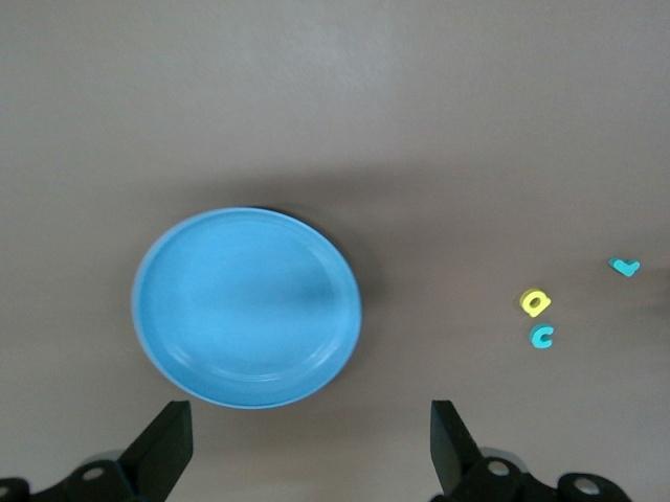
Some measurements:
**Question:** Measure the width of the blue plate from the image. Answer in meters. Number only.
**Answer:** 0.198

